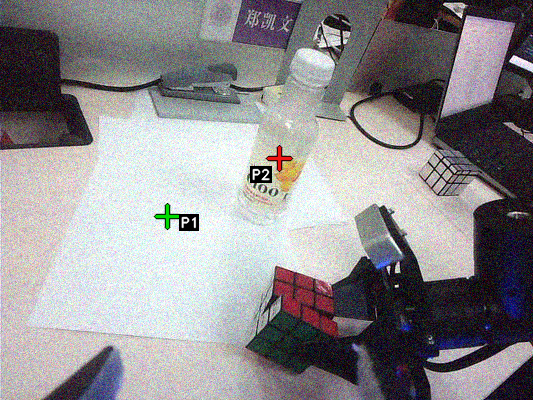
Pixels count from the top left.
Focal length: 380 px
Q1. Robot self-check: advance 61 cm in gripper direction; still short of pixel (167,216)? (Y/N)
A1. N

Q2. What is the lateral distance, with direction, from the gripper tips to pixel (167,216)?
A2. Left by 11 cm

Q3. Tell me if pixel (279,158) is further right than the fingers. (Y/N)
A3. Y

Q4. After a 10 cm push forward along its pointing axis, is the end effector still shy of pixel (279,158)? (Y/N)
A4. Y

